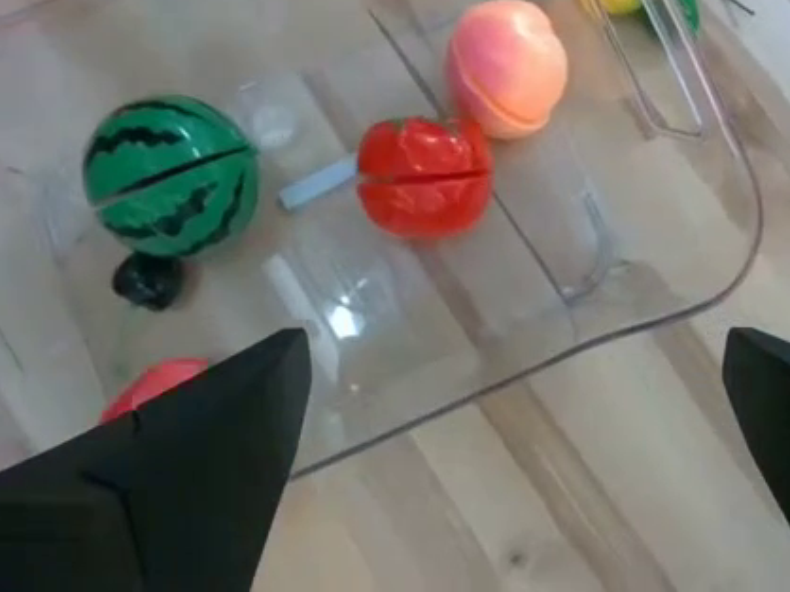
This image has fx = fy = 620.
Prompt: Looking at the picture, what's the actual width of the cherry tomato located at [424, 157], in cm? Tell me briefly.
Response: The cherry tomato located at [424, 157]: about 4.9 centimetres.

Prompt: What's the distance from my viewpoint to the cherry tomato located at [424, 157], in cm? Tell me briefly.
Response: It's 22.9 centimetres away.

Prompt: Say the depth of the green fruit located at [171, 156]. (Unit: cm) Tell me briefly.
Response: The depth is 21.4 centimetres.

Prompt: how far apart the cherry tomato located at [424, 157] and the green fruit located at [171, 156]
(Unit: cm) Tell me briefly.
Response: 8.9 centimetres or so.

